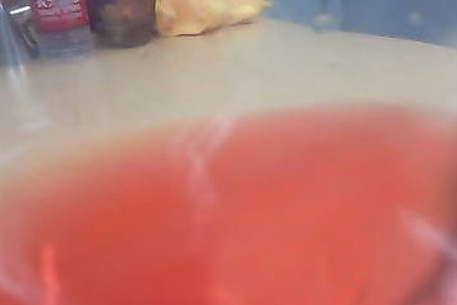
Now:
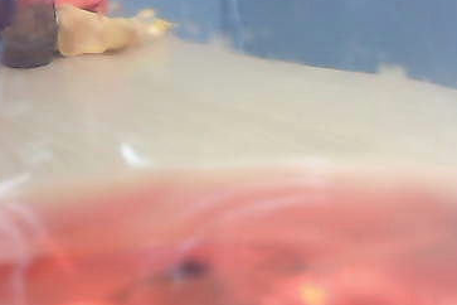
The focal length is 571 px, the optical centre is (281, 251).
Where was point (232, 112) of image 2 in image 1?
[322, 92]
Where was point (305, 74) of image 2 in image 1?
[403, 52]
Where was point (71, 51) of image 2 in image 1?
[169, 30]
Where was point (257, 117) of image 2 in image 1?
[348, 97]
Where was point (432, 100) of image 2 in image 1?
out of view
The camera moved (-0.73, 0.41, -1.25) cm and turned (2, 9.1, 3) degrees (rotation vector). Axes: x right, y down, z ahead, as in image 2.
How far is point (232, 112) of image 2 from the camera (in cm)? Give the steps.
Match in image 1: (322, 92)
Lens distortion: small
Corrected for the turn = (322, 92) rotated by (-2, -9.1, -3) degrees = (223, 113)
Disparity in x = 223 − 232 = -9 px, too small to triangulate
Estimated depth ≈ 55.8 cm
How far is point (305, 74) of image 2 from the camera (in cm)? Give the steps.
Match in image 1: (403, 52)
Lens distortion: small
Corrected for the turn = (403, 52) rotated by (-2, -9.1, -3) degrees = (300, 74)
Disparity in x = 300 − 305 = -5 px, too small to triangulate
Estimated depth ≈ 68.2 cm
